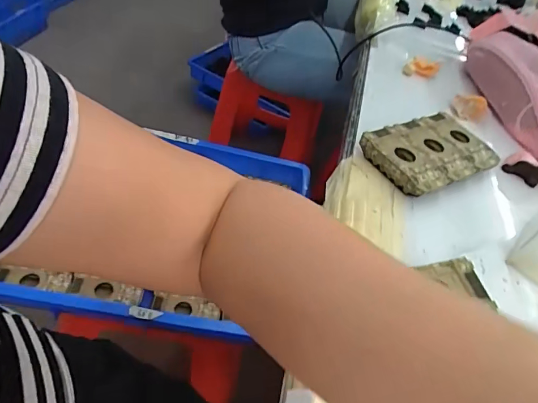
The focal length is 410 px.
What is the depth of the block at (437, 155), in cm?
46.4
